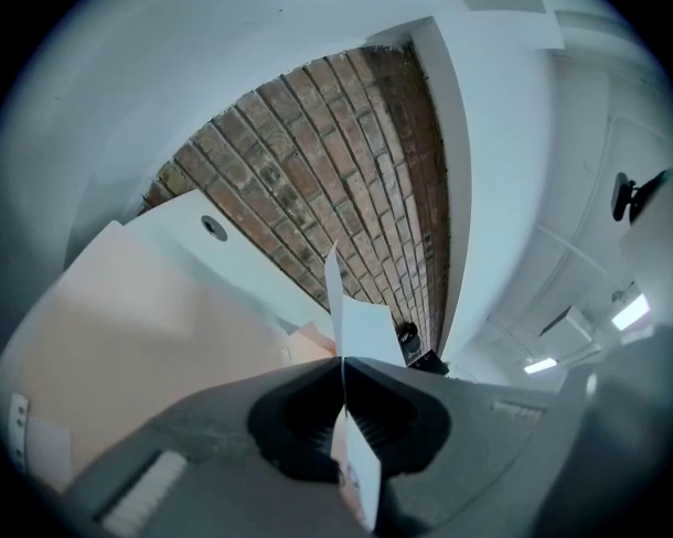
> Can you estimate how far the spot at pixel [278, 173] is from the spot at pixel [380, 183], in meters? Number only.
0.293
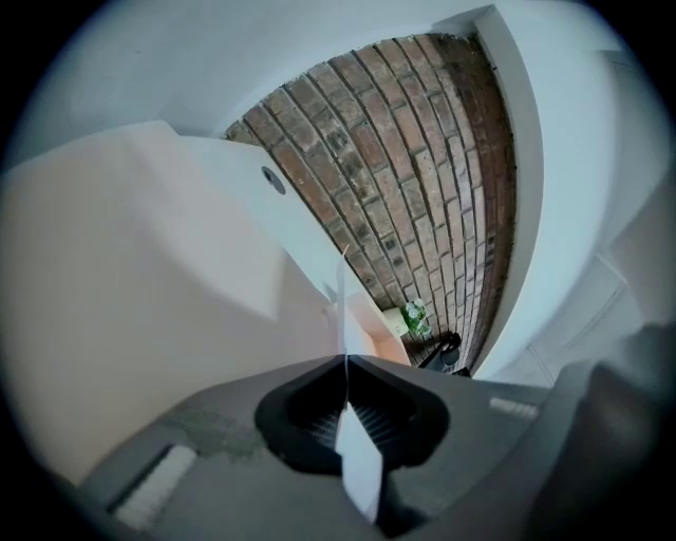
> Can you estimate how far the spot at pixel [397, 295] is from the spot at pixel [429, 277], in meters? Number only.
0.144
